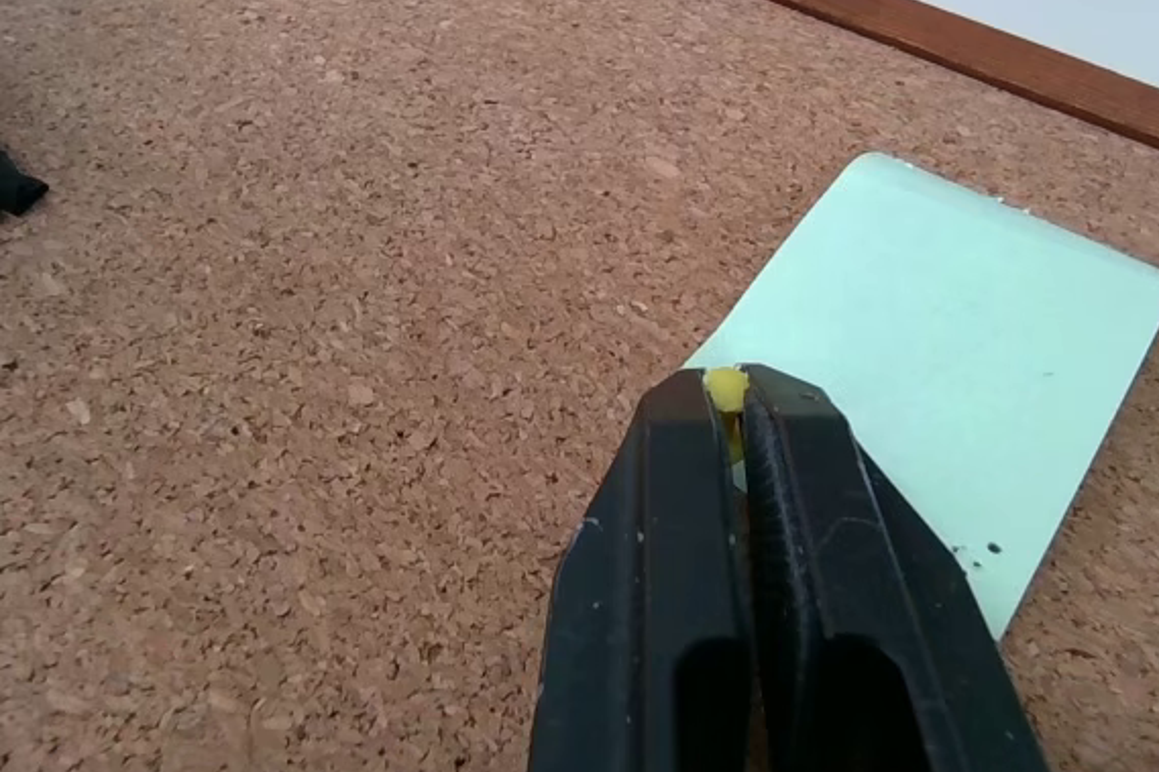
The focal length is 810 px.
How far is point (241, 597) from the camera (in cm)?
9.0
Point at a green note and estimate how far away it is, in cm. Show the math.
Position in the image: (980, 337)
Edges: (755, 283), (1091, 458)
Size in the image = √((1091 − 755)² + (458 − 283)²) = 379 px
True size ≈ 5.1 cm
Distance from the camera = focal length × true size ÷ size in the image = 810 × 5.1 ÷ 379 = 10.9 cm
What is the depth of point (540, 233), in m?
0.129
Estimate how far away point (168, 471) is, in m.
0.100
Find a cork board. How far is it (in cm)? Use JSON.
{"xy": [418, 168], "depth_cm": 13.7}
